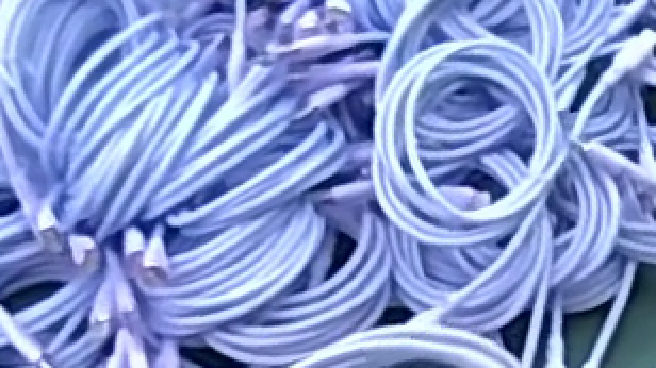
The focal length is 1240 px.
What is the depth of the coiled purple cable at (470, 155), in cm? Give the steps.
Edges: (468, 39), (468, 247)
Real size ≈ 8.5 cm
Size in pixels = 247 - 39 = 208 px
Distance = focal length * real size / size in pixels = 1240 * 8.5 / 208 = 50.7 cm
